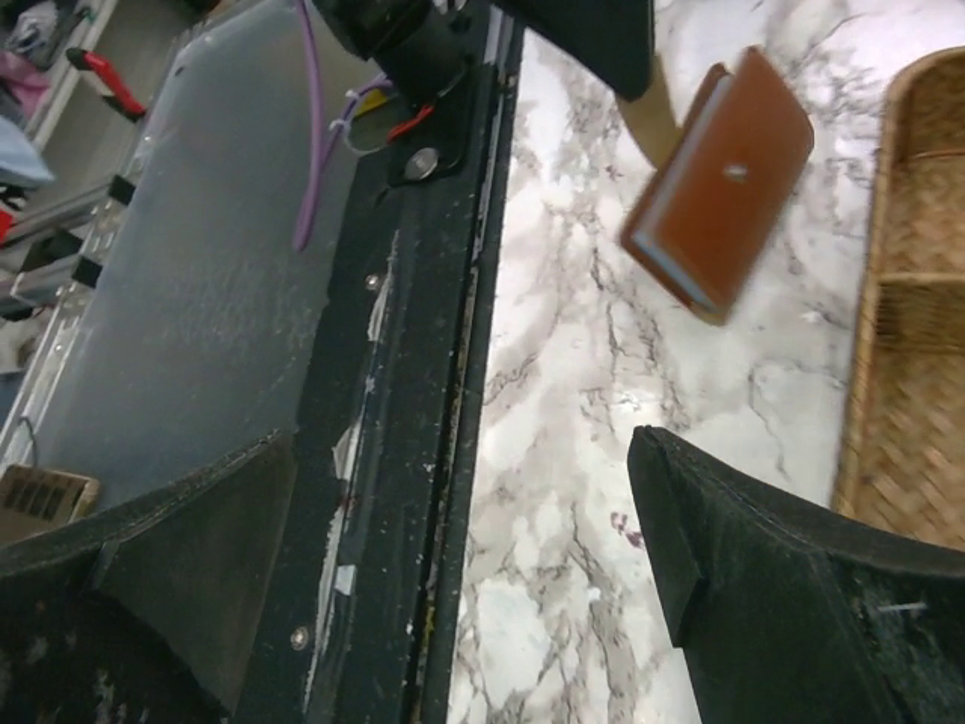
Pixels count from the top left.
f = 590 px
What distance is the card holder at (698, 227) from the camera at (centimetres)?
Around 25.5 cm.
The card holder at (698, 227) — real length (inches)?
Around 4.3 in.
